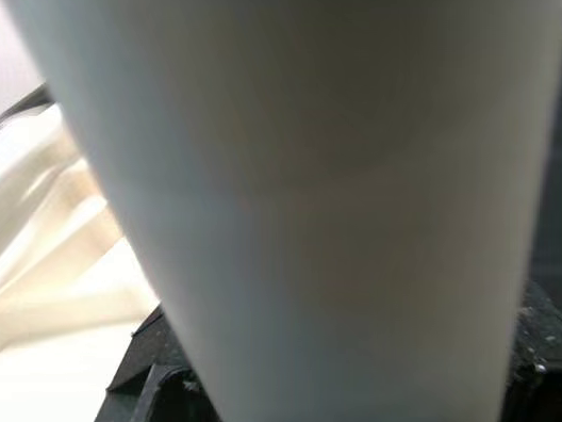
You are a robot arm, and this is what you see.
### What's the camera's distance to the spot at pixel 265,228 (millimetres)?
48 mm.

### How far off is the spot at pixel 120,153 from the pale leg seen at 312,175 (millimetres)?
23 mm.

### How much distance separates the camera from the pale leg seen at 312,175 (millimetres)?
44 mm.

### How far away does the spot at pixel 120,153 sit from the point where this was shot (millimetres)?
51 mm.

